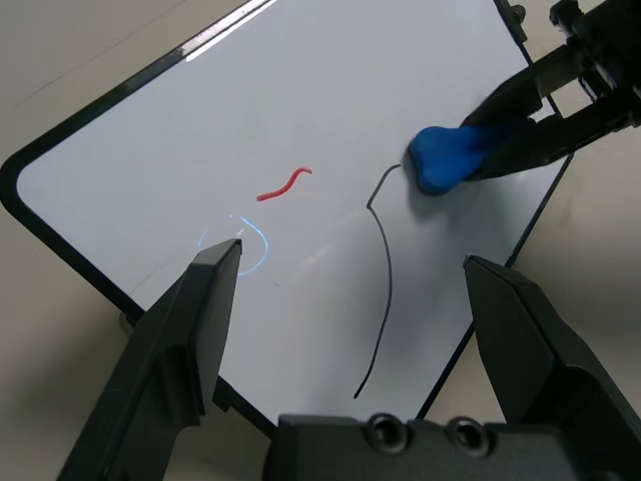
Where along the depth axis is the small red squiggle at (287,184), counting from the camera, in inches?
7.1 in.
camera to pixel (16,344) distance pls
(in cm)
23.9 cm.
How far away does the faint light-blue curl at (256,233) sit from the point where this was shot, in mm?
170 mm.
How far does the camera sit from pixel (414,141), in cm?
22.2 cm.
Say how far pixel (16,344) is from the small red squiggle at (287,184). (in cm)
20.0 cm.
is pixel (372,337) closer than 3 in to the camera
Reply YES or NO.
NO.
